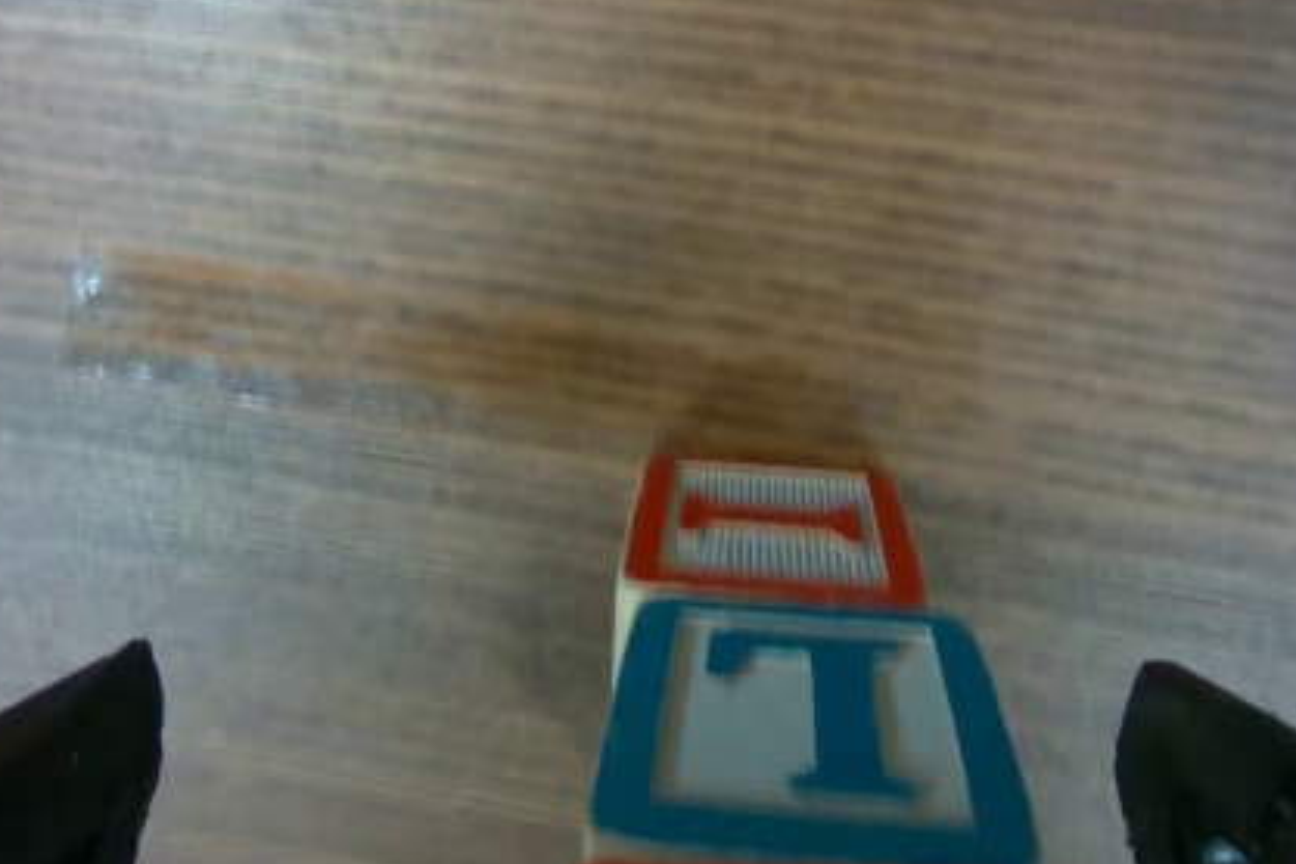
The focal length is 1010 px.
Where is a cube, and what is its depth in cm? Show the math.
Position in the image: (806, 747)
Edges: (606, 728), (1013, 746)
Size in the image = √((1013 - 606)² + (746 - 728)²) = 407 px
True size ≈ 3.1 cm
Distance from the camera = focal length × true size / size in the image = 1010 × 3.1 / 407 = 7.7 cm
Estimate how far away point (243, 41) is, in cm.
11.4
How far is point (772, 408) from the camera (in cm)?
12.1
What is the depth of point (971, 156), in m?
0.109
